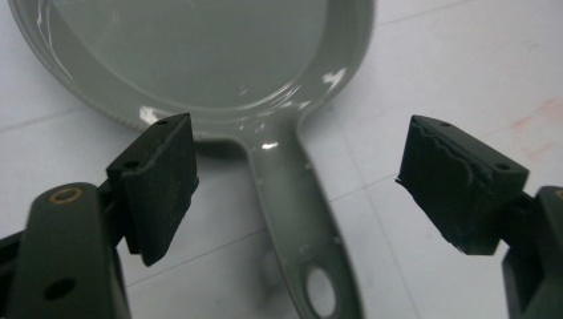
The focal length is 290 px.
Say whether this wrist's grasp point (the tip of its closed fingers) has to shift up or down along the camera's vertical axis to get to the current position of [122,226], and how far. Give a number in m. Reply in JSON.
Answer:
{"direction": "down", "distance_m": 0.022}

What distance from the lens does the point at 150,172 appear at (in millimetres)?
73

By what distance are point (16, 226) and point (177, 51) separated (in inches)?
4.54

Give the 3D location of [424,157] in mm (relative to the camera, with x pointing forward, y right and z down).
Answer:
(93, 46, -1)

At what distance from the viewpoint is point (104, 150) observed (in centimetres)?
14.6

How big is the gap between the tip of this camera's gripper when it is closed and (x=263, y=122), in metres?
0.054

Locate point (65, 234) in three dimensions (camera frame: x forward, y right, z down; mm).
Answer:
(57, -43, 15)

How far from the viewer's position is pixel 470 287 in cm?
16.4

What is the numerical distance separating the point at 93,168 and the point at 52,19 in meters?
0.083

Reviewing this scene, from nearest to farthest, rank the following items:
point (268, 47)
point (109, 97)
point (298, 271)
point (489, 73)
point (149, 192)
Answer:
point (149, 192)
point (298, 271)
point (109, 97)
point (268, 47)
point (489, 73)

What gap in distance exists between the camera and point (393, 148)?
0.564 feet

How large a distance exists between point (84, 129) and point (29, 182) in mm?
34

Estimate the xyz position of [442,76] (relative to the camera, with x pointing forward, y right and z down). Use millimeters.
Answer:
(186, 104, -54)

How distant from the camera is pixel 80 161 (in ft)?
0.468

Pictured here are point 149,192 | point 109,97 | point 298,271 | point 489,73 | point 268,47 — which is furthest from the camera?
point 489,73

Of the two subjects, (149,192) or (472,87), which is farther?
(472,87)

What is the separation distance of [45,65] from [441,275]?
9.42 inches

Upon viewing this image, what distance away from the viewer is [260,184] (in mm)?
136

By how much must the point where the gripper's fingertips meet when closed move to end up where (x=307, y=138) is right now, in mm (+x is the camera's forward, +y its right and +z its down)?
(57, 10, -7)

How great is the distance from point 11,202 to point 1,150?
0.084 feet

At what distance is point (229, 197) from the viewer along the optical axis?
0.152m

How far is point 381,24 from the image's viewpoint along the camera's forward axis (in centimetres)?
18.5

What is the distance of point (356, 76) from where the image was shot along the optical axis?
0.176 metres

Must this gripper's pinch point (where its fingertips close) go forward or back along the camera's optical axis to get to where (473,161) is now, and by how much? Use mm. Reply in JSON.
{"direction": "back", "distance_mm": 33}

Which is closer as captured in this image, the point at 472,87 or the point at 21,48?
the point at 21,48

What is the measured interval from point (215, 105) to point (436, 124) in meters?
0.110
